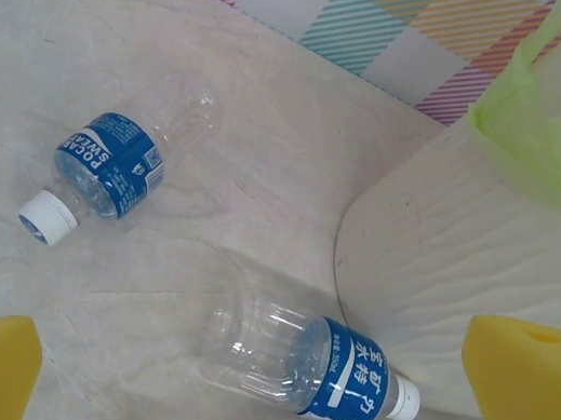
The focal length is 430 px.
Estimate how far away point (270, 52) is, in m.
0.464
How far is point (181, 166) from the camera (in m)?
0.358
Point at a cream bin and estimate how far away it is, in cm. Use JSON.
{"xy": [449, 273], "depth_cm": 26.2}
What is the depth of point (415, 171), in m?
0.306
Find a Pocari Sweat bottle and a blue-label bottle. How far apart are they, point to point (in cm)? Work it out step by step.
Pocari Sweat bottle: at (108, 164), depth ≈ 26.4 cm
Blue-label bottle: at (336, 373), depth ≈ 27.1 cm
Offset across the image ≈ 19.6 cm
Depth offset = 27.1 − 26.4 = 0.7 cm
Straight-line distance = √(offset across the image² + depth offset²) = √(19.6² + 0.7²) = 19.6 cm
